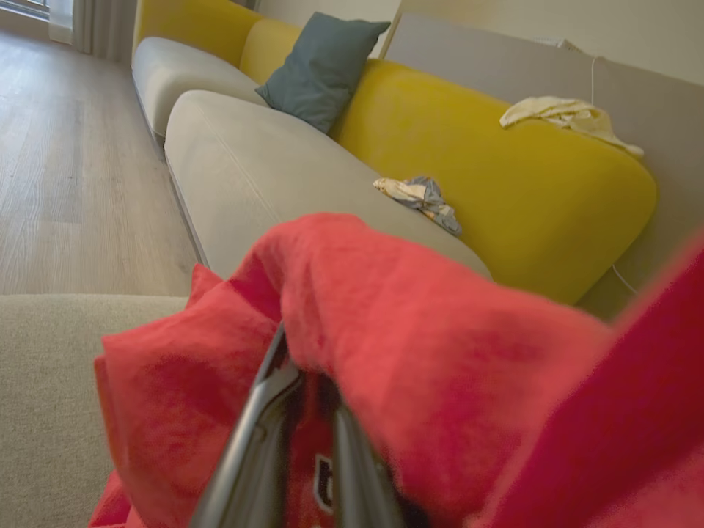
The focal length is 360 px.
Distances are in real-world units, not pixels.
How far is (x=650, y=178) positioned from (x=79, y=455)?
3.526 ft

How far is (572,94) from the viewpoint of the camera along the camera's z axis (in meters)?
1.105

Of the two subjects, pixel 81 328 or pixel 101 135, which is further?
pixel 101 135

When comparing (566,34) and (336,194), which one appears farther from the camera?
(566,34)

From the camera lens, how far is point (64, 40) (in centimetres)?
236.9

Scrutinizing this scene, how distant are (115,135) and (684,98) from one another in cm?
187.8

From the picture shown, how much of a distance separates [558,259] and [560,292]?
103 millimetres

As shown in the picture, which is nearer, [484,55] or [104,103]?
[484,55]

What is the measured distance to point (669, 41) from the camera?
117.3 cm

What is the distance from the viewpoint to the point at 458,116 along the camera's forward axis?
1064 mm

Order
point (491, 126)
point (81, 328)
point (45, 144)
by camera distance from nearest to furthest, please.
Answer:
point (81, 328), point (491, 126), point (45, 144)

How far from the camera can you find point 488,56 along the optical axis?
1.318 m

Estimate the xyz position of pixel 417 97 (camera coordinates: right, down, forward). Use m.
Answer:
(0.205, -0.526, 1.175)

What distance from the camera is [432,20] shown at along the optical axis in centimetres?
152.5

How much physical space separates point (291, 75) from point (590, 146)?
1.089 m

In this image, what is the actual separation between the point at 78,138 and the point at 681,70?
80.16 inches

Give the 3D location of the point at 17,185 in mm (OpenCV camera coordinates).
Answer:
(-952, -226, 914)

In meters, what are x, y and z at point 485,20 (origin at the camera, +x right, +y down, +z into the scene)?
(0.597, -1.089, 1.680)

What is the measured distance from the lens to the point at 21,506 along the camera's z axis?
154 mm

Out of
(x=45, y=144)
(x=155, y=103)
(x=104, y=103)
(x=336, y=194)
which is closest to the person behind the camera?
(x=336, y=194)

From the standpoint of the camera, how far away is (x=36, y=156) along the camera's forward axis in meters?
1.065

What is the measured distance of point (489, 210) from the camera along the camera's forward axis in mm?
940

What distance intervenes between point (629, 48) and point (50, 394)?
1.712m
